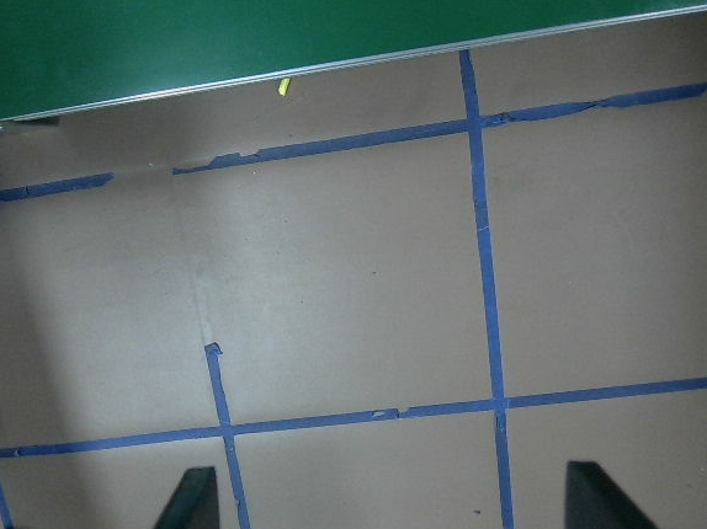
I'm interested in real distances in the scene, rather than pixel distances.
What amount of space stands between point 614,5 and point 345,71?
0.641 ft

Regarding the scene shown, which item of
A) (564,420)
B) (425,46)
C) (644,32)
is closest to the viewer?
(425,46)

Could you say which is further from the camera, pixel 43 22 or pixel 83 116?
pixel 83 116

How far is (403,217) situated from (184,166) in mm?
189

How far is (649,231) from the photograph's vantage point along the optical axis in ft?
1.527

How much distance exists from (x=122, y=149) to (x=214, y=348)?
18.9 cm

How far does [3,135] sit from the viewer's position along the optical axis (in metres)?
0.483

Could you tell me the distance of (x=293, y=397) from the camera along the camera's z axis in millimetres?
512

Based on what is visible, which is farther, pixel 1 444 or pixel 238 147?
pixel 1 444

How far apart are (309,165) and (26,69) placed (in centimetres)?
21.4

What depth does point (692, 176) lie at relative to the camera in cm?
45.5

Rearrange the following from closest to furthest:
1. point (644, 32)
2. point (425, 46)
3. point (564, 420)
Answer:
point (425, 46), point (644, 32), point (564, 420)

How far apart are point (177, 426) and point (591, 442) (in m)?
0.374

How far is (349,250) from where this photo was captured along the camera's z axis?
48.3cm

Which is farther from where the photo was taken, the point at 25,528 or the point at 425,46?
the point at 25,528

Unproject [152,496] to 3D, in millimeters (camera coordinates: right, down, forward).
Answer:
(-193, 222, 540)

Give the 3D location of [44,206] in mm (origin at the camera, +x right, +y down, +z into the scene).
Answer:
(-268, -51, 492)

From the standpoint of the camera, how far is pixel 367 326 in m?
0.495

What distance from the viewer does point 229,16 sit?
38.2 cm

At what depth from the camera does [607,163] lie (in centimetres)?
45.7

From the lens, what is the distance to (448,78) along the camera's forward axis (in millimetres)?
452

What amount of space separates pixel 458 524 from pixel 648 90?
407mm

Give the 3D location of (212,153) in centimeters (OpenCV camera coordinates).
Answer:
(-11.8, -9.3, 47.5)
